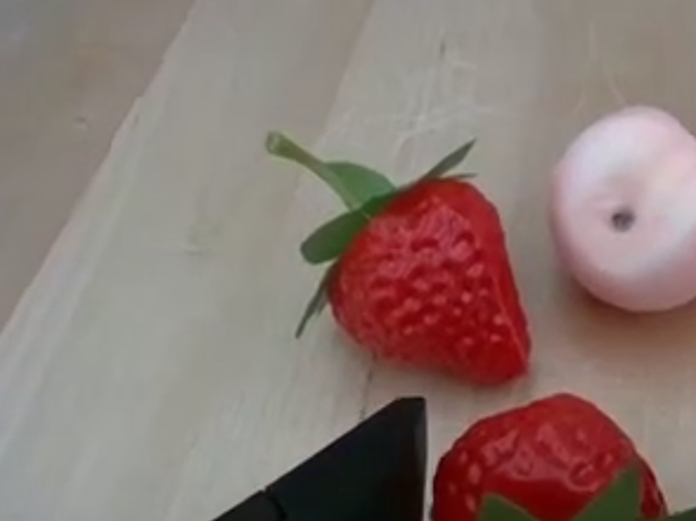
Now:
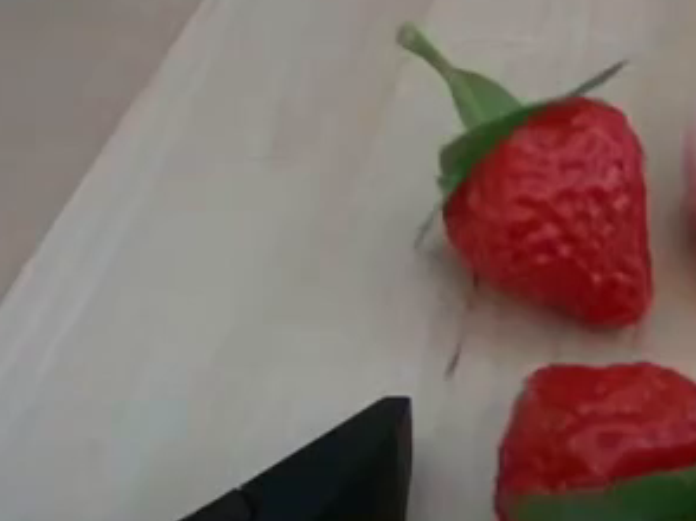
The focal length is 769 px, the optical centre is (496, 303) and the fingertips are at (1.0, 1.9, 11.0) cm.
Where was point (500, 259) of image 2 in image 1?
[376, 334]
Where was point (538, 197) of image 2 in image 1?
[394, 277]
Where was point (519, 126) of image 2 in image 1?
[373, 215]
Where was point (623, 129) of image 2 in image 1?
[476, 202]
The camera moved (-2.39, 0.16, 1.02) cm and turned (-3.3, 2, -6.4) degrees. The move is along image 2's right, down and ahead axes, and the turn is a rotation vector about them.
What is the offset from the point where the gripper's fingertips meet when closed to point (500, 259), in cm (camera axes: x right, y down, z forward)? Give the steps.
Match in image 1: (376, 334)
Lens distortion: small
Corrected for the turn = (376, 334) rotated by (3.3, -2, 6.4) degrees = (348, 275)
Disparity in x = 348 − 500 = -152 px
Pixels from centre = 348 − 496 = -148 px
Depth = (focal length × move right − pixels from centre × move ahead) ÷ disparity = (769 × (-2.39) − (-148) × 1.02) ÷ (-152) = (-1837.91 − (-150.96)) ÷ (-152) = -1686.95 ÷ (-152) = 11.1 cm
Right of the camera = (x − centre x) × depth ÷ focal length = (500 − 496) × 11.1 ÷ 769 = 0.1 cm
Down from the camera = (y − centre y) × depth ÷ focal length = (259 − 303) × 11.1 ÷ 769 = -0.6 cm
From the fingertips = (right, down, depth) − fingertips = (0.1, -0.6, 11.1) − (1.0, 1.9, 11.0) = (-0.9, -2.5, 0.1) cm
If I closed now, would that point be between the fingertips? no
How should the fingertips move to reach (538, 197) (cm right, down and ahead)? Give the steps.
Match in image 1: (394, 277)
Lens distortion: small
Corrected for the turn = (394, 277) rotated by (3.3, -2, 6.4) degrees = (372, 220)
Disparity in x = 372 − 538 = -166 px
Pixels from centre = 372 − 496 = -124 px
Depth = (focal length × move right − pixels from centre × move ahead) ÷ disparity = (769 × (-2.39) − (-124) × 1.02) ÷ (-166) = (-1837.91 − (-126.48)) ÷ (-166) = -1711.43 ÷ (-166) = 10.3 cm
Right of the camera = (x − centre x) × depth ÷ focal length = (538 − 496) × 10.3 ÷ 769 = 0.6 cm
Down from the camera = (y − centre y) × depth ÷ focal length = (197 − 303) × 10.3 ÷ 769 = -1.4 cm
From the fingertips = (right, down, depth) − fingertips = (0.6, -1.4, 10.3) − (1.0, 1.9, 11.0) = (-0.4, -3.3, -0.7) cm
If I closed now, would that point be between the fingertips? no
